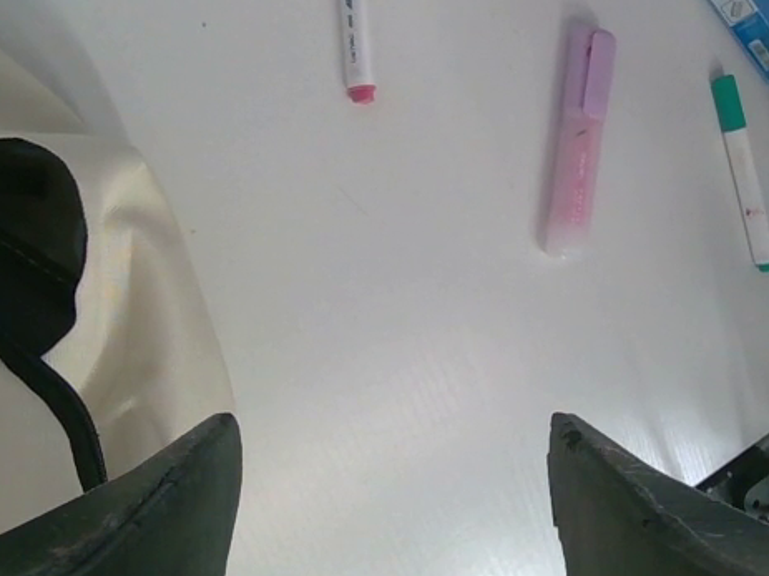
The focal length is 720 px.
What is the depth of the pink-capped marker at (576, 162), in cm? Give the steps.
Real span ≈ 11.4 cm
Edges: (564, 256), (595, 29)
Span in pixels = √((595 − 564)² + (256 − 29)²) = 229 px
Depth = focal length × real span ÷ span in pixels = 720 × 11.4 ÷ 229 = 35.8 cm
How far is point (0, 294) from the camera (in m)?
0.243
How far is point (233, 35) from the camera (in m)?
0.303
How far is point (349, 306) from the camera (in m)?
0.347
